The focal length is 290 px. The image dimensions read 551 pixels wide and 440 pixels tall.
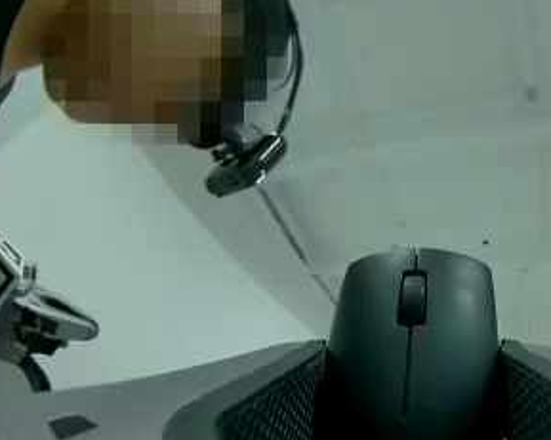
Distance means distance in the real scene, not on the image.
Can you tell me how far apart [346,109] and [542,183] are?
195.5 centimetres

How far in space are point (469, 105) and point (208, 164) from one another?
264.5 centimetres

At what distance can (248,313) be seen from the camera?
331.6 cm

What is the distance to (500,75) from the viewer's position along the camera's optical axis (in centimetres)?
149.2

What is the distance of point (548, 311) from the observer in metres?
2.511

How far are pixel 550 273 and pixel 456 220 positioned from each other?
4.476ft

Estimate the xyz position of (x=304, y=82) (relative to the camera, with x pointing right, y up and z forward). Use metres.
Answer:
(0.190, 1.247, 2.554)

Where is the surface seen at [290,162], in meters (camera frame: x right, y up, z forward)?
(0.142, 0.602, 3.135)

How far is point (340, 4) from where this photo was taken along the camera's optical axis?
1913 mm

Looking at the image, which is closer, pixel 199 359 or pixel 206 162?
pixel 199 359

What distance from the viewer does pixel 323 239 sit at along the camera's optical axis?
3.926 m

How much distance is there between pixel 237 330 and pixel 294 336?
965mm

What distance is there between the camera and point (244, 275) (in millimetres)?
3379

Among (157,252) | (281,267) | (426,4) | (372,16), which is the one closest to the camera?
(426,4)

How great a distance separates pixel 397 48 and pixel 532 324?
12.311 feet

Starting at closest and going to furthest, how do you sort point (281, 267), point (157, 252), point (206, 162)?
point (157, 252) → point (206, 162) → point (281, 267)

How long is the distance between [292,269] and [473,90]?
3.135 m

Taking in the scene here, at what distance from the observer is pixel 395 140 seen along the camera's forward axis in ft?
7.718

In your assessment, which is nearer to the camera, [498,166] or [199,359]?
[498,166]

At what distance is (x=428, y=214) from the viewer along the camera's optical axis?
2.706 m

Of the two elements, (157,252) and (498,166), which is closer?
(498,166)

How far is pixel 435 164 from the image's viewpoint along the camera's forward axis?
229.1 centimetres

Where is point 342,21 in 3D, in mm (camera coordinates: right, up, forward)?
(397, 1566, 1994)
